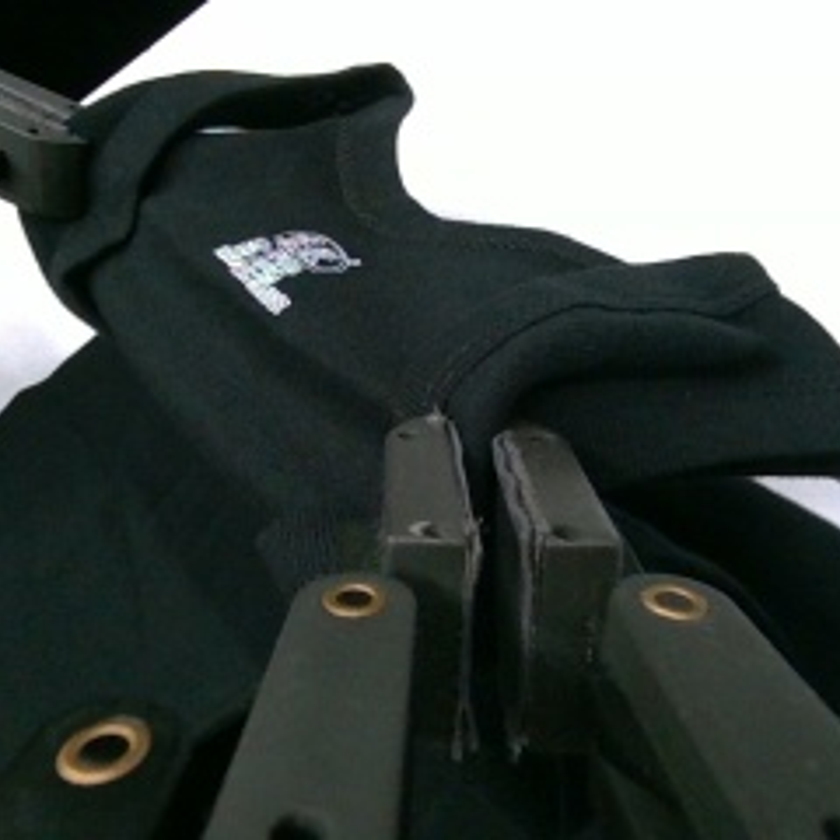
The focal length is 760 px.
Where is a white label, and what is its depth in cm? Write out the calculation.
Pixel: (292, 267)
Edges: (243, 284), (320, 236)
Apparent size = √((320 − 243)² + (284 − 236)²) = 91 px
Actual size ≈ 2.0 cm
Distance from the camera = focal length × actual size / apparent size = 760 × 2.0 / 91 = 16.7 cm
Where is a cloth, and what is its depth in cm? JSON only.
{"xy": [561, 351], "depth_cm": 10.3}
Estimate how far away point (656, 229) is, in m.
0.24
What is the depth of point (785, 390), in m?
0.11
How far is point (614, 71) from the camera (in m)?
0.30
